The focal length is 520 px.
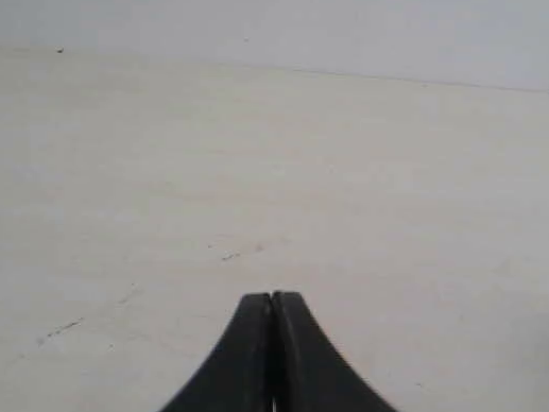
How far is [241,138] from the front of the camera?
1.684 ft

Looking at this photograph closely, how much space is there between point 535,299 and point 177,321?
9.75 inches

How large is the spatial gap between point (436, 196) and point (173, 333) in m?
0.265

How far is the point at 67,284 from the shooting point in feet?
1.123

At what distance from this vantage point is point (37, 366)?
294mm

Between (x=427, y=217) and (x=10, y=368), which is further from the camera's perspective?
(x=427, y=217)

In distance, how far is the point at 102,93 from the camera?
558 mm

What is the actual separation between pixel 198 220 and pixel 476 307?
0.688ft

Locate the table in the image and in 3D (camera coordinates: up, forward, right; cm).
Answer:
(353, 194), at (1.0, 45.5, 6.8)

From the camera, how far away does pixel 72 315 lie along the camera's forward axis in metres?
0.323

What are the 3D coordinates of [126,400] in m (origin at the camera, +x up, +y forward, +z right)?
(-0.104, 0.282, -0.079)

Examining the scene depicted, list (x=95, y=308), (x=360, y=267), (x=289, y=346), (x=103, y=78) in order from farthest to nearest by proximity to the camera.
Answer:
(x=103, y=78), (x=360, y=267), (x=95, y=308), (x=289, y=346)

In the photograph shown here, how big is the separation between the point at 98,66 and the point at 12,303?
367mm

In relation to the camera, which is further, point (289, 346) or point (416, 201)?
point (416, 201)

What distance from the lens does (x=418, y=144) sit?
1.759 ft

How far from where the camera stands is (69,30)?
0.634 m

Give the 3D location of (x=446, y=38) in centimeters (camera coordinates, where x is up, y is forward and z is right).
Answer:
(20.1, 63.0, 20.6)

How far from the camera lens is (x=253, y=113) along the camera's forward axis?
55.8cm
